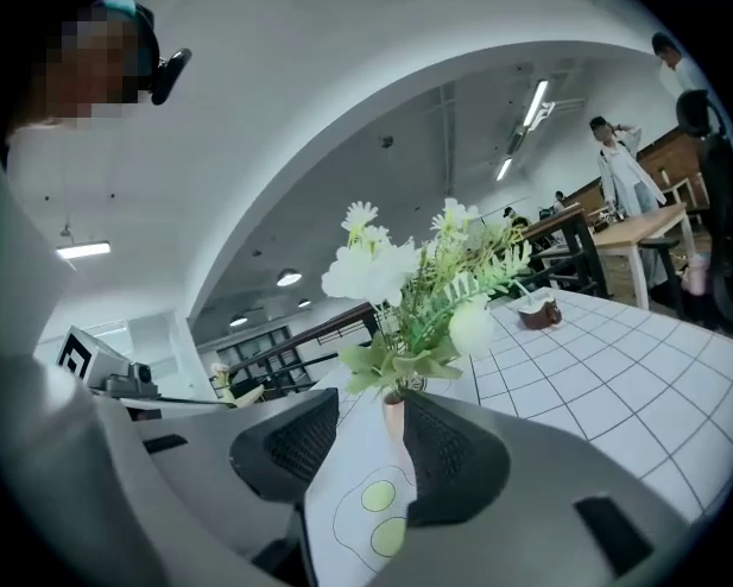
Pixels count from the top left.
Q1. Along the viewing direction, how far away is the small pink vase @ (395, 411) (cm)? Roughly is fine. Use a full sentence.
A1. Measured from the camera, the small pink vase @ (395, 411) is 15cm away.

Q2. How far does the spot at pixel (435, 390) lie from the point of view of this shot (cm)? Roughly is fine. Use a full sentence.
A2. The spot at pixel (435, 390) lies at roughly 34cm from the camera.

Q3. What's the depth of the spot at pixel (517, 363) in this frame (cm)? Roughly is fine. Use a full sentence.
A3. The estimated depth of the spot at pixel (517, 363) from the camera is 27cm.

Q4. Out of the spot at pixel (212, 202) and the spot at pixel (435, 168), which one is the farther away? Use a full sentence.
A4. Of the spot at pixel (212, 202) and the spot at pixel (435, 168), the more remote from the camera is the spot at pixel (435, 168).

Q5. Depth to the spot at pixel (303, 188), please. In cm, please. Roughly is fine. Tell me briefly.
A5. The spot at pixel (303, 188) is at a depth of 254cm.

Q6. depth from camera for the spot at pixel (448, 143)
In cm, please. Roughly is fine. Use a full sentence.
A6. The distance between the camera and the spot at pixel (448, 143) comes out to 273cm.

